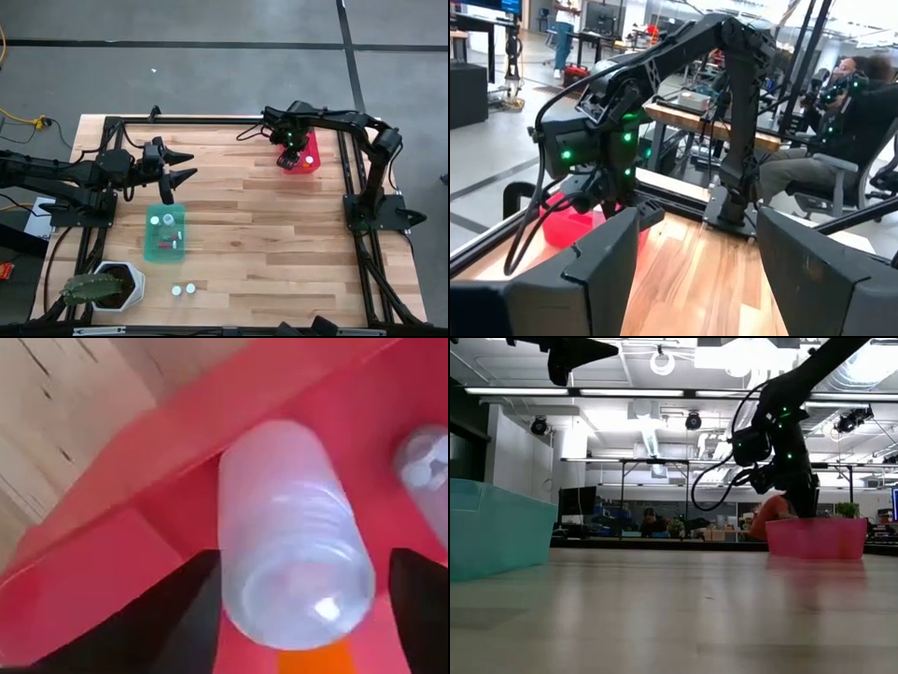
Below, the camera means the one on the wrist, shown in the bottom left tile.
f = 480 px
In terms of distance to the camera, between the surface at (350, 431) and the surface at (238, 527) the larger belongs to the surface at (350, 431).
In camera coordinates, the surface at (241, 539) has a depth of 0.10 m.
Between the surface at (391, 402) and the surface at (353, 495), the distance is 0.04 m.
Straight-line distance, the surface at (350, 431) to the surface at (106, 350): 0.08 m.
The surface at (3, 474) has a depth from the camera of 0.15 m.
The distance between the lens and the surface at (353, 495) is 0.16 m.
